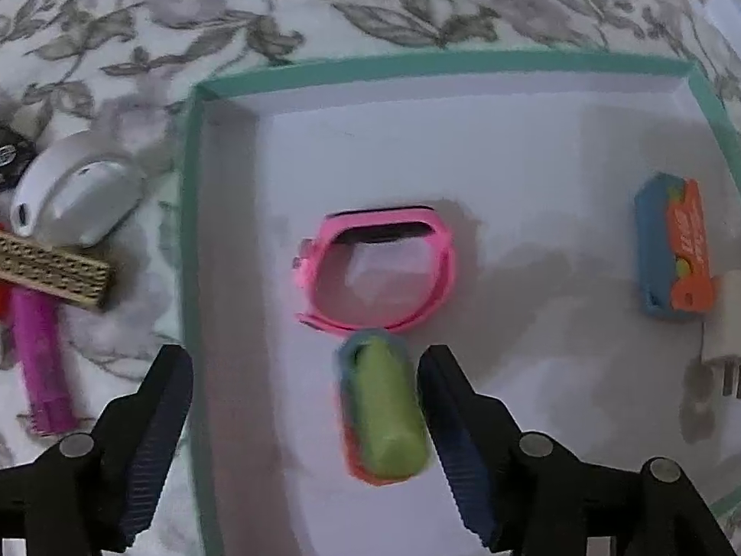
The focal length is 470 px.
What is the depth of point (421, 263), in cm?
19.2
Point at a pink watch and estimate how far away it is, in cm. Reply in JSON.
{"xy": [339, 231], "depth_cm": 18.0}
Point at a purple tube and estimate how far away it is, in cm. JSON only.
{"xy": [34, 310], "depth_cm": 18.9}
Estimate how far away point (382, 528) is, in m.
0.153
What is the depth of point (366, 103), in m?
0.223
